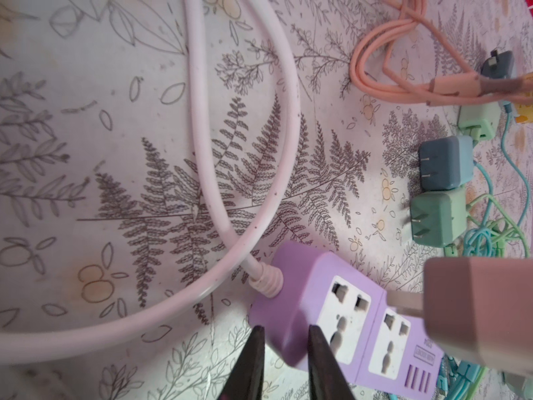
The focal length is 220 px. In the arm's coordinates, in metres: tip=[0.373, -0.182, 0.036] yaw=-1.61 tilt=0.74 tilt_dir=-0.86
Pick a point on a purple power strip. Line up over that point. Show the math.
Purple power strip: pixel (340, 319)
Where the gripper would land: (285, 339)
Error right in the image ≈ 0.034 m
Error up in the image ≈ -0.001 m
Image right, in the arm's axes = (cos(yaw), sin(yaw)) = (cos(-1.61), sin(-1.61)) = (-0.039, -0.999)
Image up, in the arm's axes = (-sin(yaw), cos(yaw)) = (0.999, -0.039)
Move = error right · image right + error up · image up = 0.034 · (-0.039, -0.999) + (-0.001) · (0.999, -0.039) = (-0.002, -0.034) m
New position = tip + move = (0.373, -0.182) + (-0.002, -0.034) = (0.371, -0.216) m
Distance to move = √((-0.002)² + (-0.034)²) = 0.034 m
Already lined up (within 0.02 m)? 0.034 ≥ 0.02, so no
